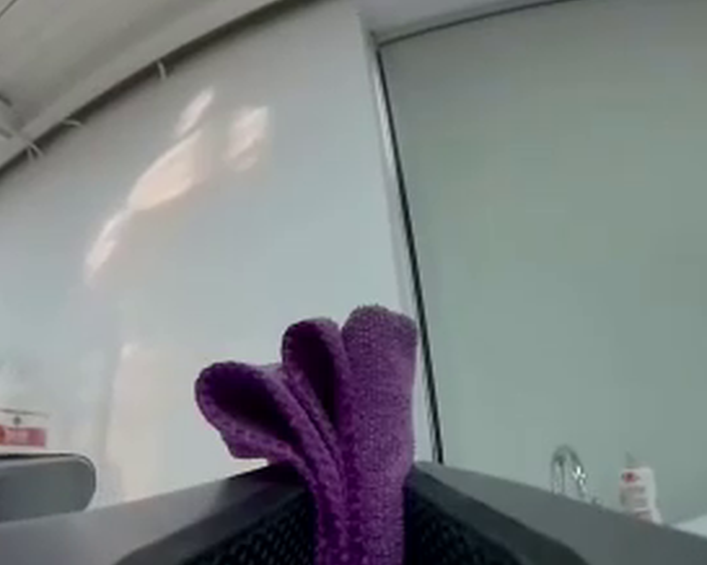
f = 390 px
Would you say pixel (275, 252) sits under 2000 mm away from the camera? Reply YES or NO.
YES
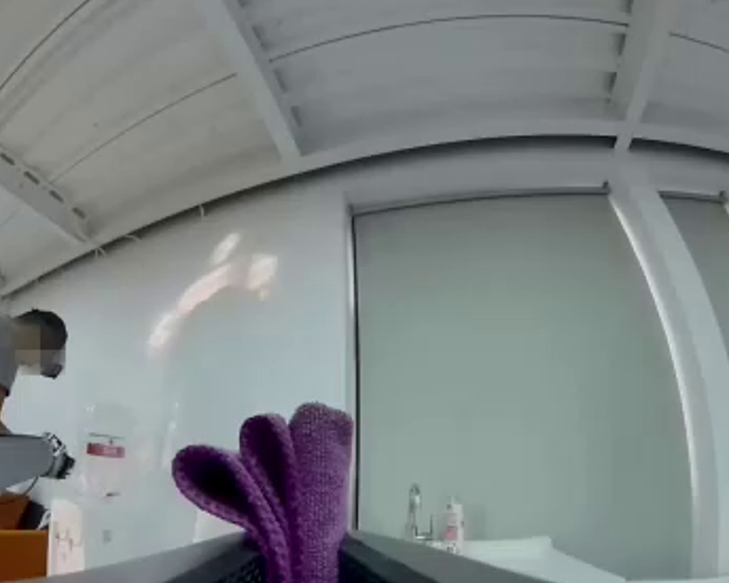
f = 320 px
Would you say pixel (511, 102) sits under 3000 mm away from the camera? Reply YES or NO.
YES
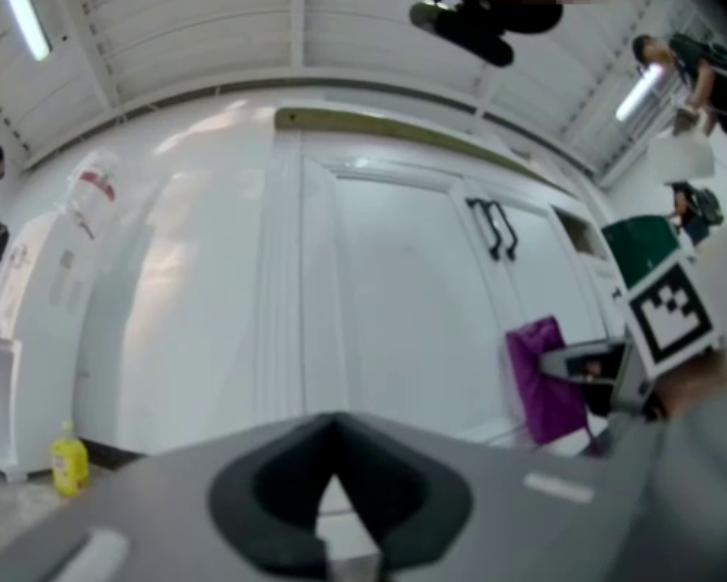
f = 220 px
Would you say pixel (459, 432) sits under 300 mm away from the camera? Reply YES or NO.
YES
